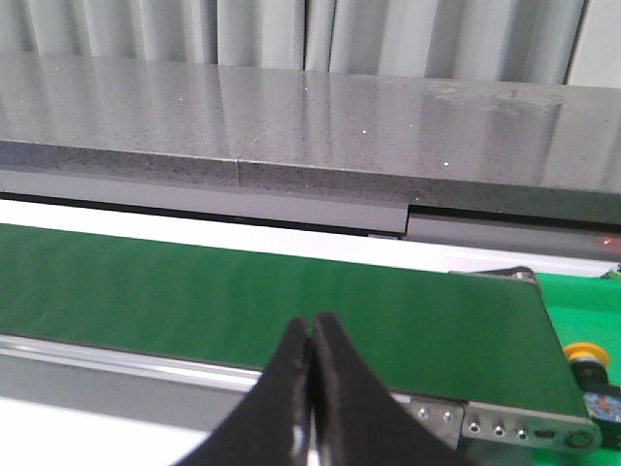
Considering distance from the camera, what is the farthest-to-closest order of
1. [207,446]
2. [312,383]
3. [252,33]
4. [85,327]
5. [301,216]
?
[252,33] → [301,216] → [85,327] → [312,383] → [207,446]

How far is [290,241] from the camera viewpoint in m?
0.619

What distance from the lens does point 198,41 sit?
119.2 centimetres

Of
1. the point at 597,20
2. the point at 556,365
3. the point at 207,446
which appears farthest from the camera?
the point at 597,20

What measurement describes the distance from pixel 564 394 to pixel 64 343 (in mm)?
347

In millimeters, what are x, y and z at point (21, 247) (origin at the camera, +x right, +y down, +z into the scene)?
(-276, 24, 465)

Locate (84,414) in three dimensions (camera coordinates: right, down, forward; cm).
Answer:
(-17.5, 15.1, 37.9)

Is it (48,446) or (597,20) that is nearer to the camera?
(48,446)

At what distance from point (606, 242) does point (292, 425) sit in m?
0.629

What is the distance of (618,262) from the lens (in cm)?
58.8

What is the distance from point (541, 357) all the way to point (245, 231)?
1.305ft

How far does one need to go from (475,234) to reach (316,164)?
22.1 centimetres

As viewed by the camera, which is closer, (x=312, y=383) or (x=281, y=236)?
(x=312, y=383)

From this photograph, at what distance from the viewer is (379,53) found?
46.09 inches

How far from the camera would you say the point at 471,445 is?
1.194 feet

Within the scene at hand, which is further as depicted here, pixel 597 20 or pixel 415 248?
pixel 597 20

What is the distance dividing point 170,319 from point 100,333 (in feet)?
0.165

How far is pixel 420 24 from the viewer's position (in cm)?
108.8

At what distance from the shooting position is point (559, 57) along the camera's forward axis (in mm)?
1075

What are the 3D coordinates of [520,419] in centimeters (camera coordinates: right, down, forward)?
(13.3, 12.3, 30.0)

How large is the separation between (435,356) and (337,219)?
12.28 inches

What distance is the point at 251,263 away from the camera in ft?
1.457

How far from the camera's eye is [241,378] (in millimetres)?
333
